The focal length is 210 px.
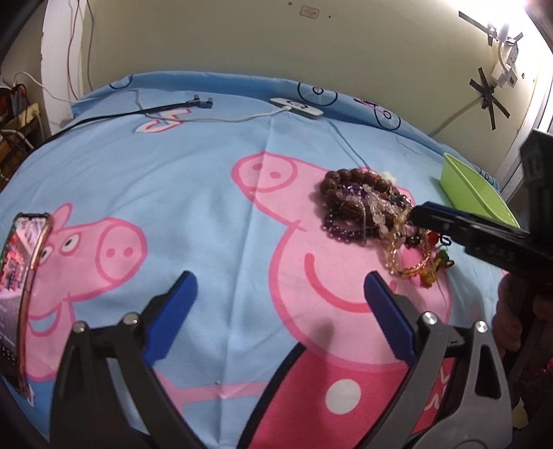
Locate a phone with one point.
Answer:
[24,276]

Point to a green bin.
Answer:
(467, 187)

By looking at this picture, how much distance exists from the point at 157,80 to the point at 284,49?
0.270 metres

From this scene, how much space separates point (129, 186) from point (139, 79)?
369 millimetres

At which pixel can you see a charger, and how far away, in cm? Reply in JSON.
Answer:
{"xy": [298, 107], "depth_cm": 34.5}

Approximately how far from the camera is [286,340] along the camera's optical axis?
107mm

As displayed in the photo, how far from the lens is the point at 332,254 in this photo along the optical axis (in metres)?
0.155

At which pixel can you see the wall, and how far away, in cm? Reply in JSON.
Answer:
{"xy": [241, 41], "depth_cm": 30.2}

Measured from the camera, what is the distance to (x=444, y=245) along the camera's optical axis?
189mm

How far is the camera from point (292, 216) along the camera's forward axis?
0.568ft

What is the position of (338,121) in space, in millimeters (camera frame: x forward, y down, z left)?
(372, -189, -116)

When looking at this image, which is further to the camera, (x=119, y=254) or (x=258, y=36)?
(x=258, y=36)

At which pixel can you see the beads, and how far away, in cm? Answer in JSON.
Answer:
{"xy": [356, 194], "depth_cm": 18.5}

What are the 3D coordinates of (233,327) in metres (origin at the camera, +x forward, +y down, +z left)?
(0.106, 0.061, 0.025)

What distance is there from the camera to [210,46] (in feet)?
0.999

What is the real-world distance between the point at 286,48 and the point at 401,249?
394 millimetres

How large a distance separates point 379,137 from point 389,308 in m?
0.367

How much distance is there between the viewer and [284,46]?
31.0 cm

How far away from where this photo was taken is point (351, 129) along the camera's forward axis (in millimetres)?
352

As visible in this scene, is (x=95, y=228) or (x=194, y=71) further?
(x=194, y=71)

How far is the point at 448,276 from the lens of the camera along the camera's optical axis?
0.527 feet
